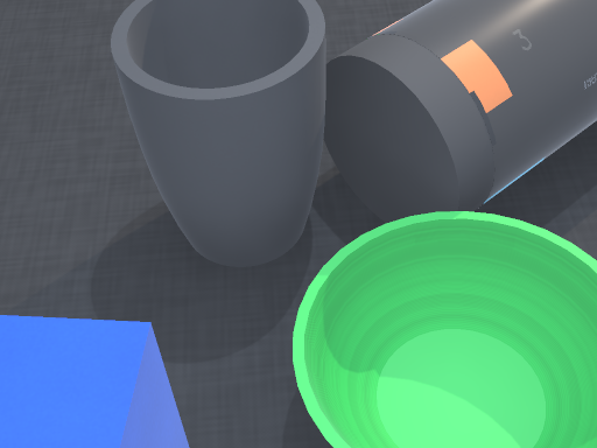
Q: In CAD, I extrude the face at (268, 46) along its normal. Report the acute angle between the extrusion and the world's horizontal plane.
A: 3°
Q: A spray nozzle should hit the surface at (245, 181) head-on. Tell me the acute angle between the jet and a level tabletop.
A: 4°
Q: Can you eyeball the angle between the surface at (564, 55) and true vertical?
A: 42°
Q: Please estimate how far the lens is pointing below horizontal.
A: 48°
